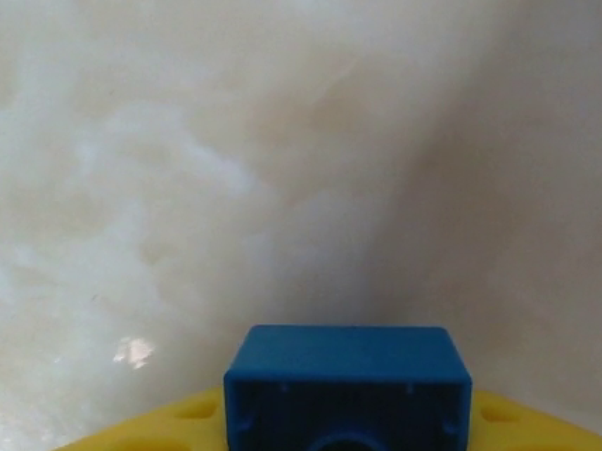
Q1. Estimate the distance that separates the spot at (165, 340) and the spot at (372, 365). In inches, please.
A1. About 1.8 inches apart.

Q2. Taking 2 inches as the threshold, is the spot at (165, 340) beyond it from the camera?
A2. yes

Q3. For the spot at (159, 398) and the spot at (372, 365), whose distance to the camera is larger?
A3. It would be the spot at (159, 398).

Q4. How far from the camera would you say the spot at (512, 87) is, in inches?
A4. I'd say 3.7 inches.

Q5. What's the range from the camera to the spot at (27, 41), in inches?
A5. Approximately 3.9 inches.

